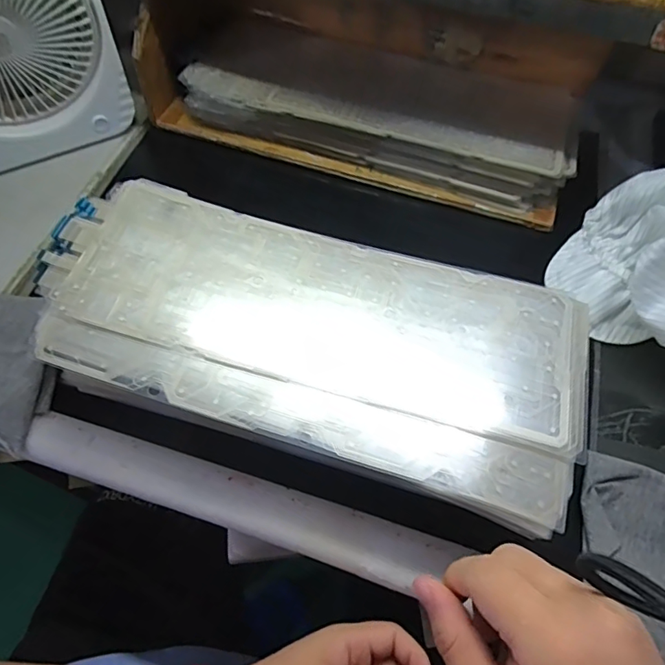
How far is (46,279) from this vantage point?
0.338 m

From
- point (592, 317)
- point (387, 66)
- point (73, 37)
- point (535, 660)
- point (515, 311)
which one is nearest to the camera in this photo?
point (535, 660)

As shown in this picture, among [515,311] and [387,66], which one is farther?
[387,66]

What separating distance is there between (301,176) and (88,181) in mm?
224

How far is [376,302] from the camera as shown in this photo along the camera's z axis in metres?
0.351

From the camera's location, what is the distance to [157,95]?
0.532 m

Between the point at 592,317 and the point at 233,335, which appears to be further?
the point at 592,317

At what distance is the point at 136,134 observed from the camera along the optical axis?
544 millimetres

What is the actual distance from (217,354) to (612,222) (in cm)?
36.5

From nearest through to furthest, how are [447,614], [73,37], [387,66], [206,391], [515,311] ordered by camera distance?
[447,614], [206,391], [515,311], [73,37], [387,66]

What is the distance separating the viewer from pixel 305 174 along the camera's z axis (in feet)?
1.772

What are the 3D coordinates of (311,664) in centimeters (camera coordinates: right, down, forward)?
(-1.3, 21.2, 30.8)

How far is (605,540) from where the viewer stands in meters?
0.344

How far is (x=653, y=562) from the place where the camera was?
34.2cm

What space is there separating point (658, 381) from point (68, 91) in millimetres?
638

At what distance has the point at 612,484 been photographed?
0.360 metres

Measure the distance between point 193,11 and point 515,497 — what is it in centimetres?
60.6

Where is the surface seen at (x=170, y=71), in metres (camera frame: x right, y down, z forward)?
(-0.175, -0.281, 0.536)

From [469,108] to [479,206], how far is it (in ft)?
0.362

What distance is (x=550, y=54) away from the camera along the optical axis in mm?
510

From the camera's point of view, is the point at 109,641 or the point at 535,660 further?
the point at 109,641

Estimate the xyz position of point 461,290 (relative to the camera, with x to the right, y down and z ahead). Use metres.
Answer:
(0.093, -0.030, 0.360)

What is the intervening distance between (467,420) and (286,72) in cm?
50.1
